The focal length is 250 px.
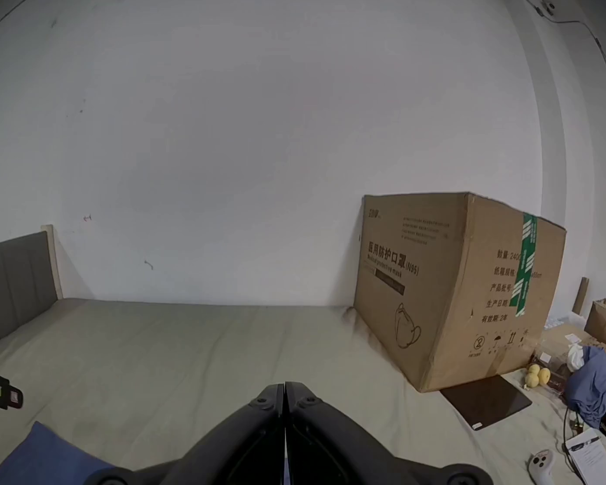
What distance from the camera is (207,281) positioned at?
99.4 centimetres

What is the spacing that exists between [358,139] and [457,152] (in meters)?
0.550

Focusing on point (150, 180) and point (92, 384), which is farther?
point (150, 180)

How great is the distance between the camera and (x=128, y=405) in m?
0.363

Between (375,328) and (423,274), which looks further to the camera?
(375,328)

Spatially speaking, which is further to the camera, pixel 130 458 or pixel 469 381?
pixel 469 381

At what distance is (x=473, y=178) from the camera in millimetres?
1098

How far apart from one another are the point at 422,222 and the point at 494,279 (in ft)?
0.789

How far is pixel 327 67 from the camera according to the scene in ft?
3.051

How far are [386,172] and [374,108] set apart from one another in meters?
0.296

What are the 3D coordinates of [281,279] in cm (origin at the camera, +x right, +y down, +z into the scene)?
(-9.2, 15.6, 104.4)

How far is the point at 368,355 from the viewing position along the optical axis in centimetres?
67.9

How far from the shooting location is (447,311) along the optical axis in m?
0.482

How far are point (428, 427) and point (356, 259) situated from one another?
765 millimetres

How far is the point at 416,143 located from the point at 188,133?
3.253 ft

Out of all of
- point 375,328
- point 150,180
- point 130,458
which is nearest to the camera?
point 130,458

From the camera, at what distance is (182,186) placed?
92.6 cm

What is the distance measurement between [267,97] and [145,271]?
2.973 ft

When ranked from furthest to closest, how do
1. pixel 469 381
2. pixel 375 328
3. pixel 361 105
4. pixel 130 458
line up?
pixel 361 105 → pixel 375 328 → pixel 469 381 → pixel 130 458

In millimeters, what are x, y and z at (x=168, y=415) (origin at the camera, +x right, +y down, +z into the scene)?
(-277, 346, 369)

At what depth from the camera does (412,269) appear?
0.648m

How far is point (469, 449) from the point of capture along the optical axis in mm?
304

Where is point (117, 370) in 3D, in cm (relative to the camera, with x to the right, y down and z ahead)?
(-49.1, 32.0, 46.8)
